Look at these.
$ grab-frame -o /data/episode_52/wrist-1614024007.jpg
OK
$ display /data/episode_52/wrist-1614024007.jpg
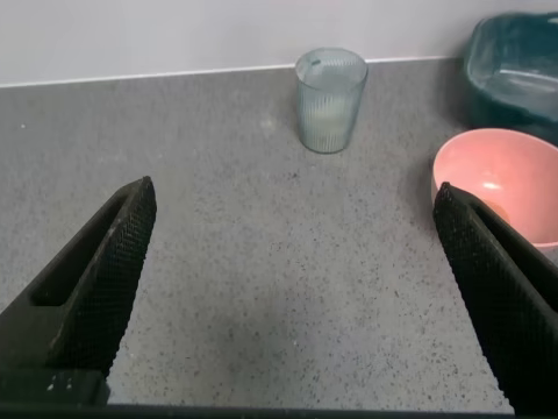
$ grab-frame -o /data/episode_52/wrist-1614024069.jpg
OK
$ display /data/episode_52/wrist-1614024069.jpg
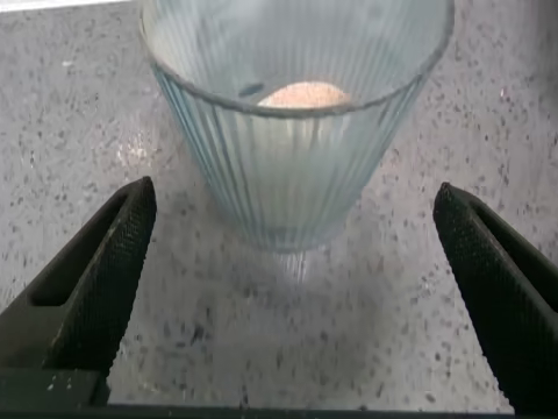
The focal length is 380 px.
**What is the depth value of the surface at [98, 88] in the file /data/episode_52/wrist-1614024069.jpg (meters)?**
About 0.225 m.

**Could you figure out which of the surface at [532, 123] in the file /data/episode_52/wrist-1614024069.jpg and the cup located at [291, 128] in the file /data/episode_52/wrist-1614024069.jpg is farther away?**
The surface at [532, 123] in the file /data/episode_52/wrist-1614024069.jpg.

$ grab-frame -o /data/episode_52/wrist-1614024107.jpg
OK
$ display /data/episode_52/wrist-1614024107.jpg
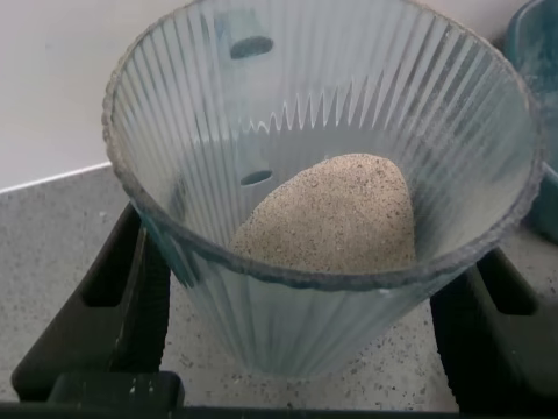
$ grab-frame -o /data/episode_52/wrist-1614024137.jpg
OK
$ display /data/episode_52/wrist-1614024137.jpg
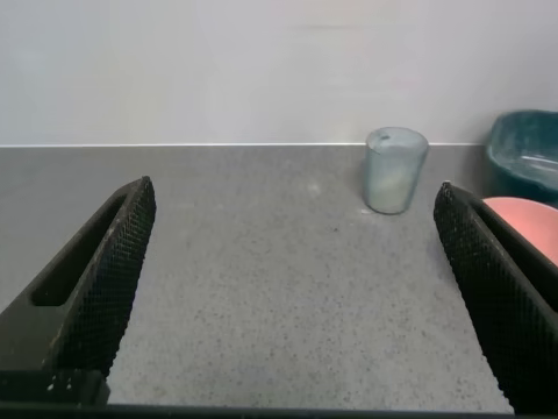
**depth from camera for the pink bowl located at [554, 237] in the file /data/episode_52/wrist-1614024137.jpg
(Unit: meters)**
About 0.462 m.

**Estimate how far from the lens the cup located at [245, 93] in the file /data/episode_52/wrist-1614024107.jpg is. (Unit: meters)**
About 0.128 m.

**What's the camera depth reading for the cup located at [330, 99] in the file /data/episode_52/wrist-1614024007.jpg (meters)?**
About 0.421 m.

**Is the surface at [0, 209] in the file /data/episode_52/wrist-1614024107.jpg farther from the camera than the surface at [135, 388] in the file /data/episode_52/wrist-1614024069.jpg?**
Yes.

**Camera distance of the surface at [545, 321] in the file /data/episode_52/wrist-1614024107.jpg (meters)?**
About 0.077 m.

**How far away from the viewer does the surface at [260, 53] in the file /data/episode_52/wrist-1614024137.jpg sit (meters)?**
About 0.635 m.

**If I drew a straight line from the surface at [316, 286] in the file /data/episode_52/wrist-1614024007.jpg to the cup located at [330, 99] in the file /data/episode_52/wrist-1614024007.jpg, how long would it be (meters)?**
About 0.205 m.

